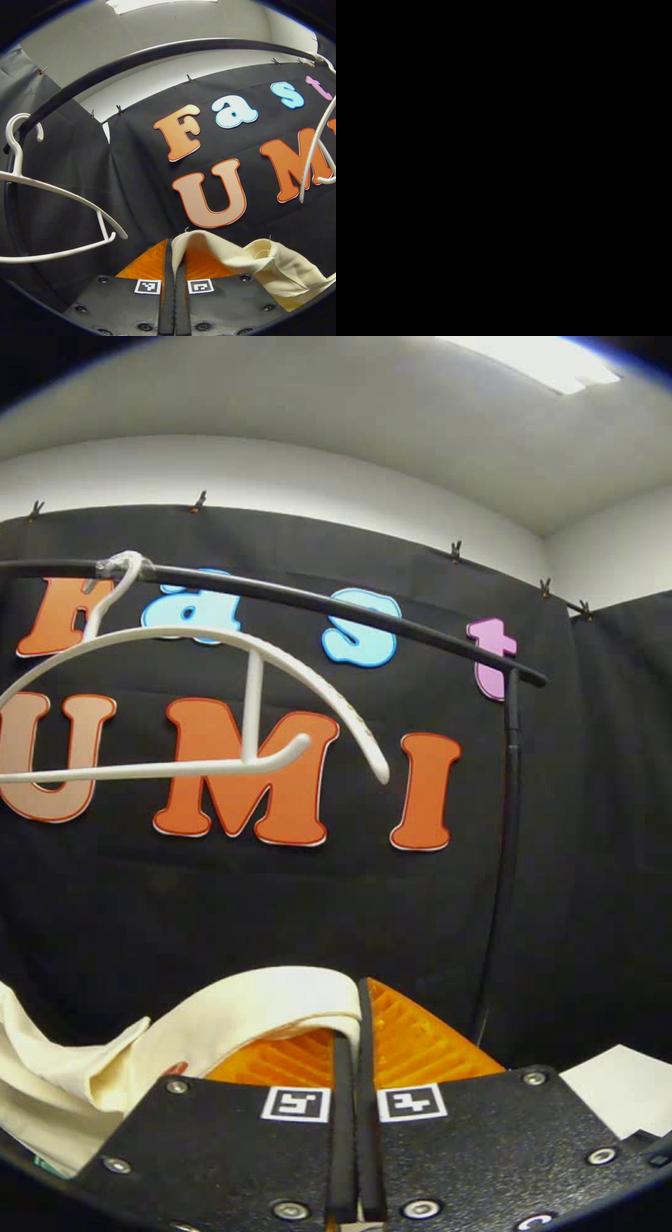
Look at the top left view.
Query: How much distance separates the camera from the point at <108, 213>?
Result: About 25.7 inches from the camera.
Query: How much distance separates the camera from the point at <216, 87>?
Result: About 28.7 inches from the camera.
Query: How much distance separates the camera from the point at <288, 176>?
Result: About 19.9 inches from the camera.
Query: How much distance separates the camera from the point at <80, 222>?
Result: About 19.1 inches from the camera.
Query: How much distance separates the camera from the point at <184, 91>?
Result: About 32.0 inches from the camera.
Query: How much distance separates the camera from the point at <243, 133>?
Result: About 24.6 inches from the camera.
